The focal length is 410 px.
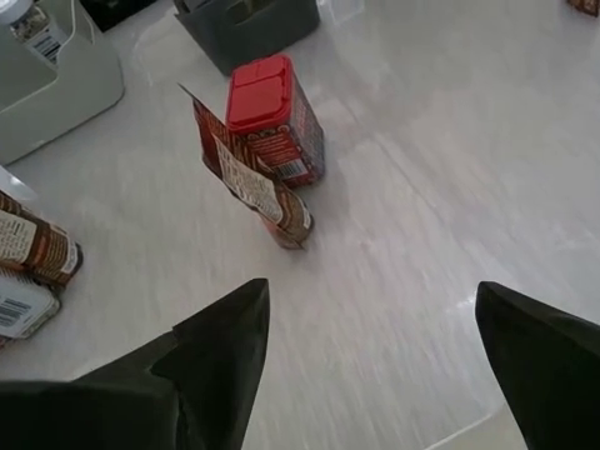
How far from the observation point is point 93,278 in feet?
1.221

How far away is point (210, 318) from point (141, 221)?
1.077ft

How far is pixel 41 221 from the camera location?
1.212 ft

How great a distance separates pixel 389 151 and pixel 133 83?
0.350 meters

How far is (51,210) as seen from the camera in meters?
0.441

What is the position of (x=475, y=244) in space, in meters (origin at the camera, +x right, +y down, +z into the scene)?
(0.117, 0.013, 0.260)

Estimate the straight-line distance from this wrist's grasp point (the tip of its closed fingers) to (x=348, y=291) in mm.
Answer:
172

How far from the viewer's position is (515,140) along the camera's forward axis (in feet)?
0.940

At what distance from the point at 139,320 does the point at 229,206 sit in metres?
0.115

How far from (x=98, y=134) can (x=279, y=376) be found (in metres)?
0.365

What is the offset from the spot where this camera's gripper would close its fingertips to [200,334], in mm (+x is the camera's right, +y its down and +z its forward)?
(-38, 0, -33)

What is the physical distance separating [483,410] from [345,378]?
0.081m

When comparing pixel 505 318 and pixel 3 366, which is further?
pixel 3 366

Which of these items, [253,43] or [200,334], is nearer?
[200,334]

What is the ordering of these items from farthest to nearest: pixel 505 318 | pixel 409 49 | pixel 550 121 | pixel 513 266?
pixel 409 49 > pixel 550 121 > pixel 513 266 > pixel 505 318

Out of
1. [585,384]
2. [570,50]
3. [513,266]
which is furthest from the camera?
[570,50]

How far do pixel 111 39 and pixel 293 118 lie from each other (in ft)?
1.444

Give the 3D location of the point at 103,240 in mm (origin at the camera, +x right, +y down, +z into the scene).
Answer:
(-180, 15, 392)

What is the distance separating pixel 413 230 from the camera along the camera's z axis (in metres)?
0.281

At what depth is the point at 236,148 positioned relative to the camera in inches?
10.60

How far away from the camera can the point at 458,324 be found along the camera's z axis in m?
0.240

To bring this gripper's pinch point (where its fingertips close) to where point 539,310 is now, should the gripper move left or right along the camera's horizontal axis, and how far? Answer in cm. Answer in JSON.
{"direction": "right", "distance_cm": 3.0}

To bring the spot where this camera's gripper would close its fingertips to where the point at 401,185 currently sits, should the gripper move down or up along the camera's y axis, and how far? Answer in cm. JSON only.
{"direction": "up", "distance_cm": 4.9}

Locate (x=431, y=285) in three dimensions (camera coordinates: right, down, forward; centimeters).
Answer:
(8.6, 3.9, 25.7)

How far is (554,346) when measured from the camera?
6.9 centimetres

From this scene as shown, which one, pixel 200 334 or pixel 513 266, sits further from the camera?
pixel 513 266

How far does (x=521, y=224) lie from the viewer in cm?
25.5
